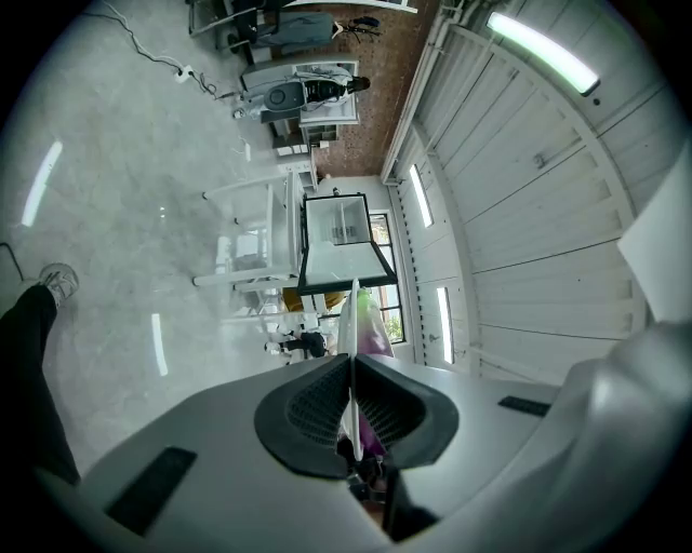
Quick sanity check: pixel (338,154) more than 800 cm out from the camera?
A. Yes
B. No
B
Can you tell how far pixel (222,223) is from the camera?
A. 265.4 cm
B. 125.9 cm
B
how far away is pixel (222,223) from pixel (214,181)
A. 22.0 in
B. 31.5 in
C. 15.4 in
C
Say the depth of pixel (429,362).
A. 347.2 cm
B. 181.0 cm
A
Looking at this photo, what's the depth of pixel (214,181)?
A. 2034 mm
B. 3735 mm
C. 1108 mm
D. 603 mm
C
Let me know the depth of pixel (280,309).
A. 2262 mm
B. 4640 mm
A
